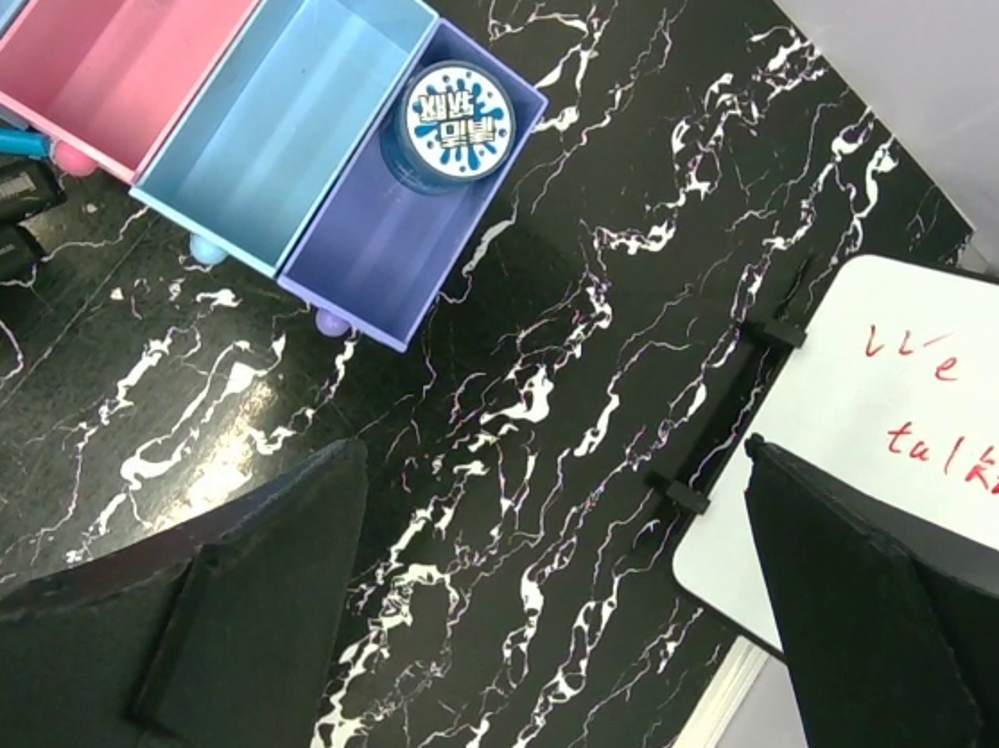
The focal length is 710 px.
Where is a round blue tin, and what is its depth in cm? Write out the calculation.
Pixel: (451, 131)
Edges: (415, 191), (486, 72)
Size in pixels = √((486 − 415)² + (191 − 72)²) = 139 px
Real size ≈ 8.0 cm
Depth = focal length × real size / size in pixels = 710 × 8.0 / 139 = 40.9 cm
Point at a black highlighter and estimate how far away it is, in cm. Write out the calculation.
Pixel: (17, 191)
Edges: (5, 165), (23, 218)
Size in pixels = √((23 − 5)² + (218 − 165)²) = 56 px
Real size ≈ 2.8 cm
Depth = focal length × real size / size in pixels = 710 × 2.8 / 56 = 35.5 cm
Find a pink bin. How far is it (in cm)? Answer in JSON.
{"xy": [135, 15], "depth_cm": 38.4}
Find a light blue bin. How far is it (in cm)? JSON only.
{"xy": [268, 137], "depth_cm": 41.1}
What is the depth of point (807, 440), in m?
0.497
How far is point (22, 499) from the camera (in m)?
0.387
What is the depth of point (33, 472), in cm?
38.8
